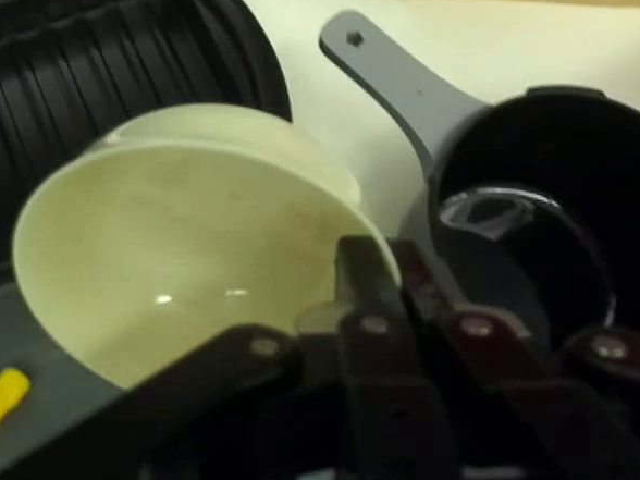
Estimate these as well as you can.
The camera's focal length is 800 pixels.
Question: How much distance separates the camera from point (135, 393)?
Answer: Approximately 110 mm.

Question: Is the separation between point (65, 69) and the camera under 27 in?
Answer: Yes.

